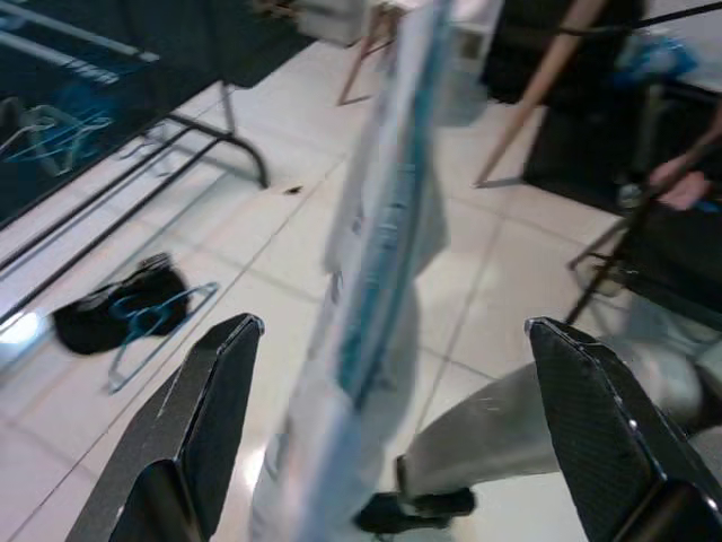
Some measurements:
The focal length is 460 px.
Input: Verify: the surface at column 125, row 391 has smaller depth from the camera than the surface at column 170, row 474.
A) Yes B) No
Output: B
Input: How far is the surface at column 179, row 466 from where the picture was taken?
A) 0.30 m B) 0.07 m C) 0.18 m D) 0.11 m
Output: B
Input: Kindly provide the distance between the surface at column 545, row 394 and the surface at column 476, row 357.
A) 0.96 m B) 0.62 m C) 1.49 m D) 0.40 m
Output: A
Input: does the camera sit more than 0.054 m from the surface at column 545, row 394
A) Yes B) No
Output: A
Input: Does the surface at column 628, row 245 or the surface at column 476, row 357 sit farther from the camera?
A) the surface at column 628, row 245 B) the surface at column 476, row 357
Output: B
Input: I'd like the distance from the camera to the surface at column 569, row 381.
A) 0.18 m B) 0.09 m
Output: B
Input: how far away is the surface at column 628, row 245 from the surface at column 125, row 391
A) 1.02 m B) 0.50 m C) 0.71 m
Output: A
